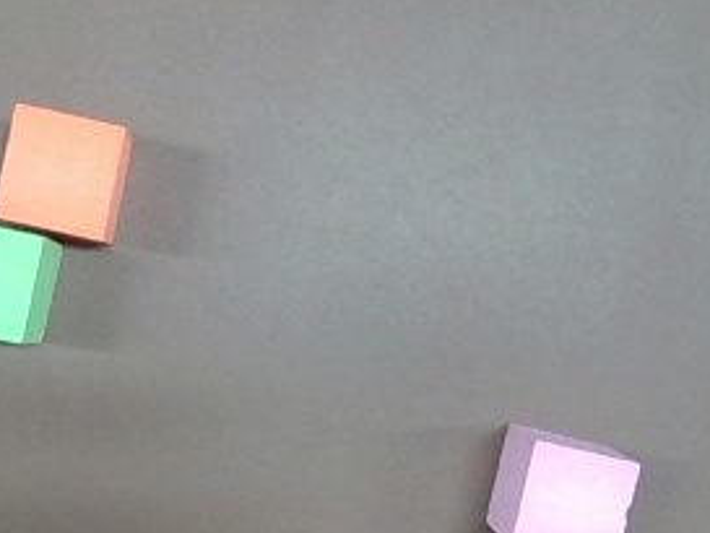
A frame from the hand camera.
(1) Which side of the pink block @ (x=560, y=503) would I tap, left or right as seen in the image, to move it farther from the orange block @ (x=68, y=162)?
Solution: left
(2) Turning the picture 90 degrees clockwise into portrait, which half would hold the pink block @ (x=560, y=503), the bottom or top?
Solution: bottom
